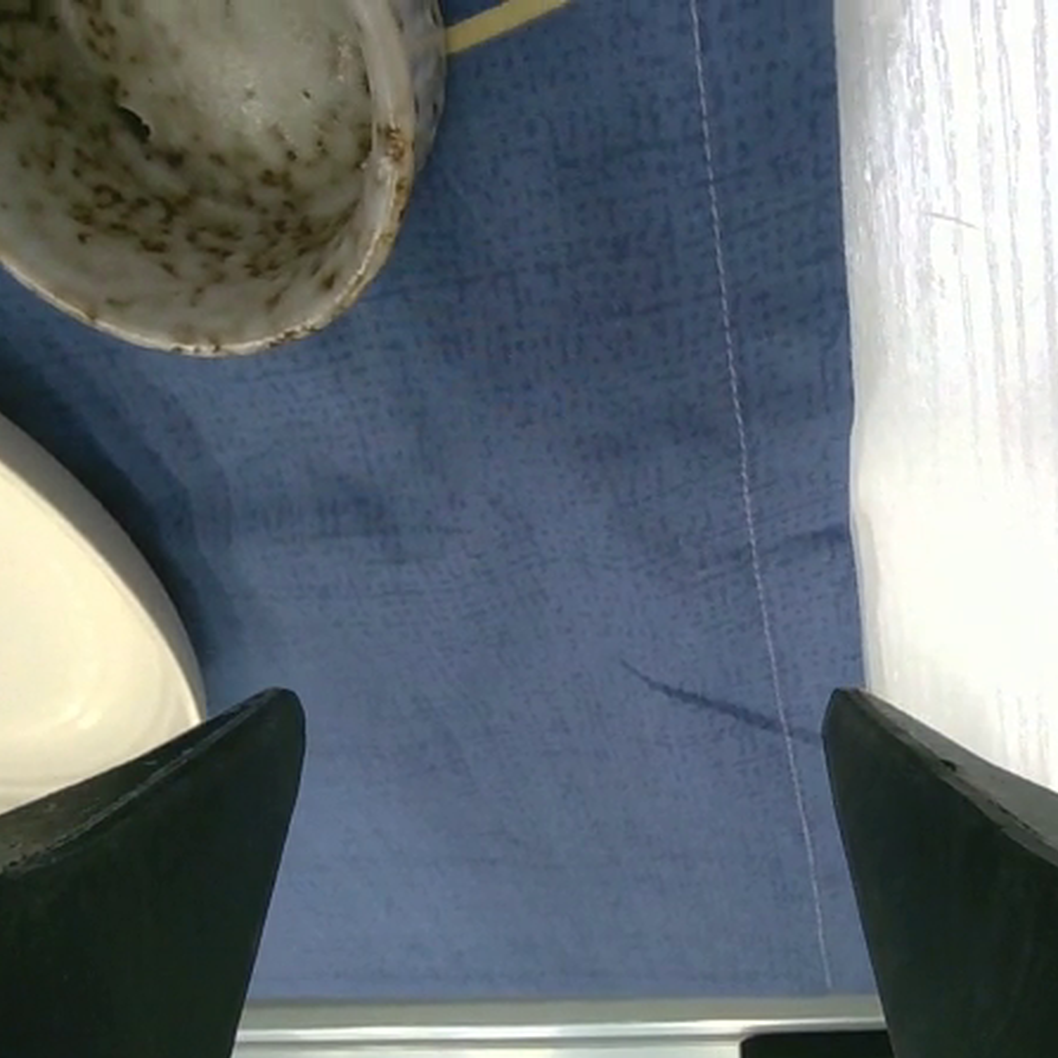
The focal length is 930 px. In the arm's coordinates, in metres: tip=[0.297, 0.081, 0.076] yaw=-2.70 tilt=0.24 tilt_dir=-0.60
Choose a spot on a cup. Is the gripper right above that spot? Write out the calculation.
Cup: pixel (159, 143)
Where the gripper would land: (595, 513)
Error right in the picture ≈ -0.074 m
Error up in the picture ≈ 0.069 m
Picture right, in the arm's axes = (cos(yaw), sin(yaw)) = (cos(-2.70), sin(-2.70)) = (-0.904, -0.427)
Picture up, in the arm's axes = (-sin(yaw), cos(yaw)) = (0.427, -0.904)
Move = error right * picture right + error up * picture up = -0.074 * (-0.904, -0.427) + 0.069 * (0.427, -0.904) = (0.096, -0.031) m
Target = tip + move = (0.297, 0.081) + (0.096, -0.031) = (0.393, 0.050) m
Distance to move = sqrt(0.096^2 + (-0.031)^2) = 0.101 m
Lined up (within 0.02 m)? 0.101 >= 0.02, so no
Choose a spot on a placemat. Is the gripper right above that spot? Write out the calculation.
Placemat: pixel (538, 474)
Where the gripper would land: (595, 513)
Error right in the picture ≈ -0.012 m
Error up in the picture ≈ 0.009 m
Picture right, in the arm's axes = (cos(yaw), sin(yaw)) = (cos(-2.70), sin(-2.70)) = (-0.904, -0.427)
Picture up, in the arm's axes = (-sin(yaw), cos(yaw)) = (0.427, -0.904)
Move = error right * picture right + error up * picture up = -0.012 * (-0.904, -0.427) + 0.009 * (0.427, -0.904) = (0.015, -0.003) m
Target = tip + move = (0.297, 0.081) + (0.015, -0.003) = (0.312, 0.078) m
Distance to move = sqrt(0.015^2 + (-0.003)^2) = 0.015 m
Lined up (within 0.02 m)? 0.015 < 0.02, so yes
